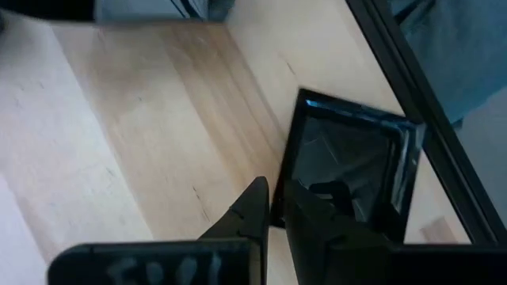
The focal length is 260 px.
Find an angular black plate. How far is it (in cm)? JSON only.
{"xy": [354, 143], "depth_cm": 12.8}
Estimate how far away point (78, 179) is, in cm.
11.7
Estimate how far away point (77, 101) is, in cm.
11.9
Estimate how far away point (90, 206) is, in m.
0.117
